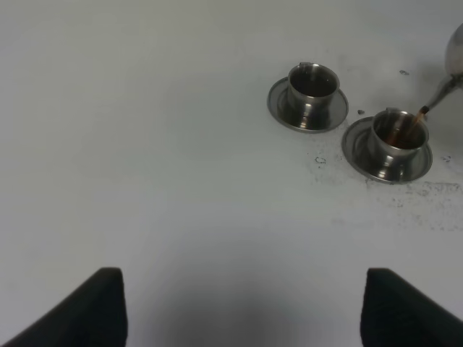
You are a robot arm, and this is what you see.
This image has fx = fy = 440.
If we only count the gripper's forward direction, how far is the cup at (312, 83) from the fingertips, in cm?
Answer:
40.8
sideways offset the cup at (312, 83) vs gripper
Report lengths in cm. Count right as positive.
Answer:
8.9
